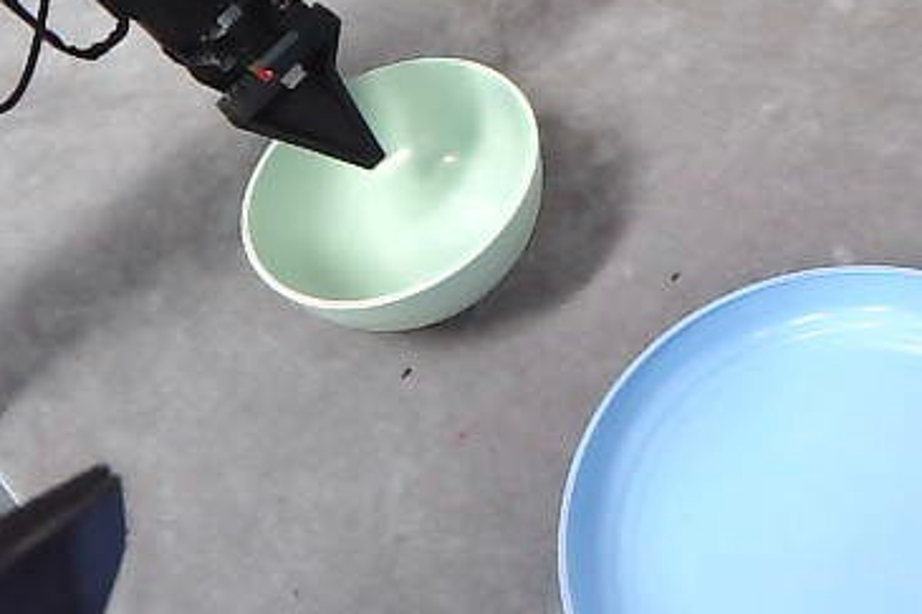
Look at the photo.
Q1. Would you need to slide right to line up with the green bowl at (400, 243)? Answer in JSON.
A1. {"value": false}

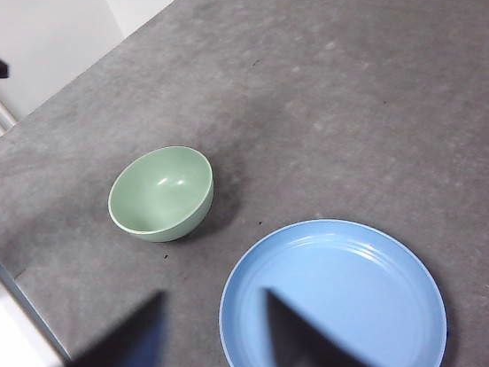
Q2. Would you need to slide right to line up with the blue plate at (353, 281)? Answer in JSON.
A2. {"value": true}

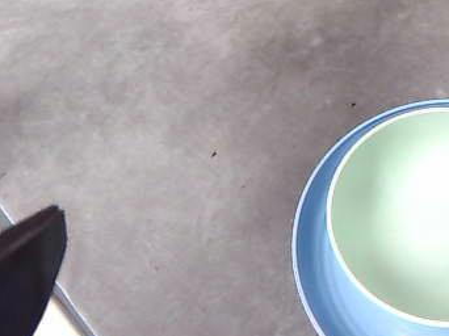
Q3. Would you need to slide right to line up with the green bowl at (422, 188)? Answer in JSON.
A3. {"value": true}

